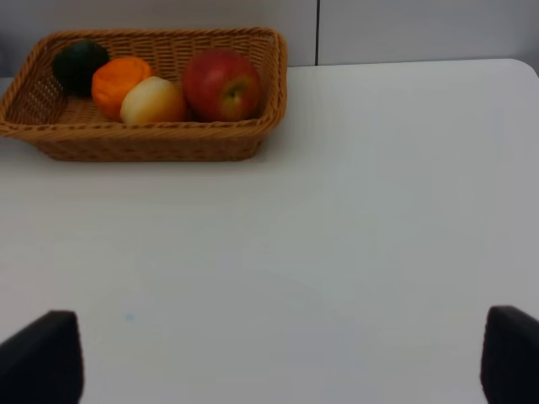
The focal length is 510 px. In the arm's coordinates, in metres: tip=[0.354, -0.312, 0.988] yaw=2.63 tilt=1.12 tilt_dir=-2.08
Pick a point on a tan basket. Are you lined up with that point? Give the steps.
Tan basket: pixel (143, 140)
Where the gripper would land if it went straight down: below the image
Gap right in the image ≈ -0.131 m
Gap up in the image ≈ 0.336 m
Image right, in the arm's axes = (cos(yaw), sin(yaw)) = (cos(2.63), sin(2.63)) = (-0.872, 0.490)
Image up, in the arm's axes = (-sin(yaw), cos(yaw)) = (-0.490, -0.872)
Move = gap right × image right + gap up × image up = -0.131 × (-0.872, 0.490) + 0.336 × (-0.490, -0.872) = (-0.050, -0.357) m
Target = tip + move = (0.354, -0.312) + (-0.050, -0.357) = (0.304, -0.669) m
Length of the move = √((-0.050)² + (-0.357)²) = 0.360 m
Lined up (within 0.02 m)? 0.360 ≥ 0.02, so no
